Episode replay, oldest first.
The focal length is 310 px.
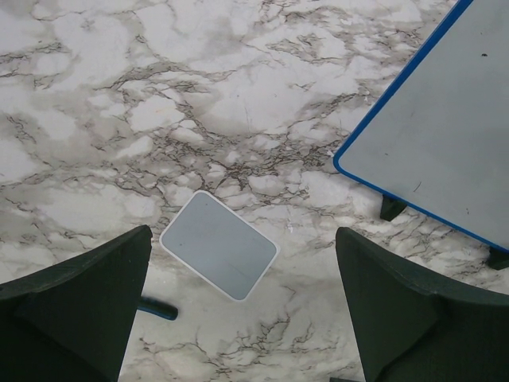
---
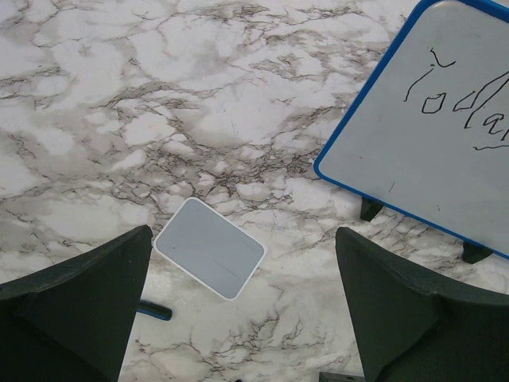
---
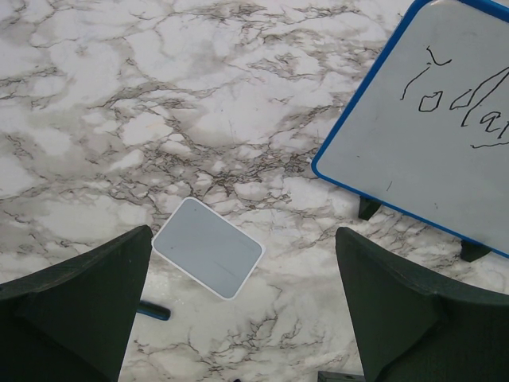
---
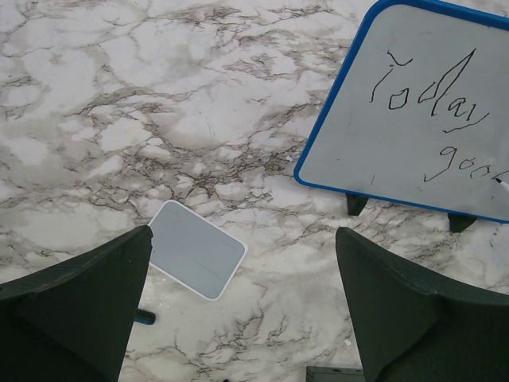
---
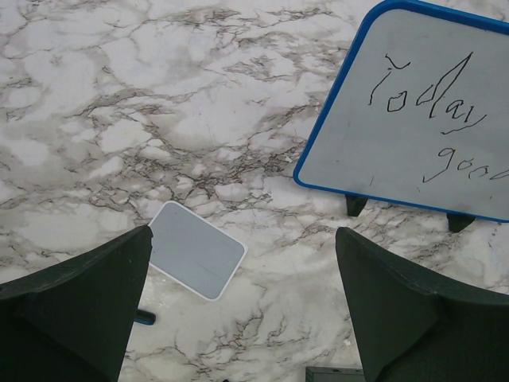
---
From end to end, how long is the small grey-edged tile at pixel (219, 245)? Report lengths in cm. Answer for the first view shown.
around 10.2 cm
